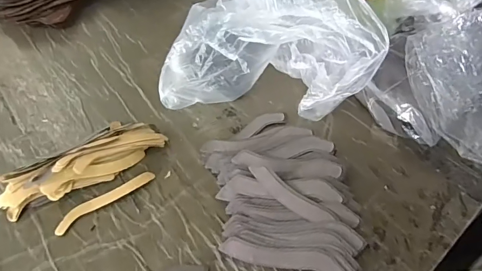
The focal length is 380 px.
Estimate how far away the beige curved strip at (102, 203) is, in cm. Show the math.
Endpoints: (54, 230), (150, 172)
Actual size ≈ 16.4 cm
Apparent size = sqrt((150 - 54)^2 + (230 - 172)^2) = 112 px
Distance from the camera = focal length * actual size / apparent size = 380 * 16.4 / 112 = 55.6 cm
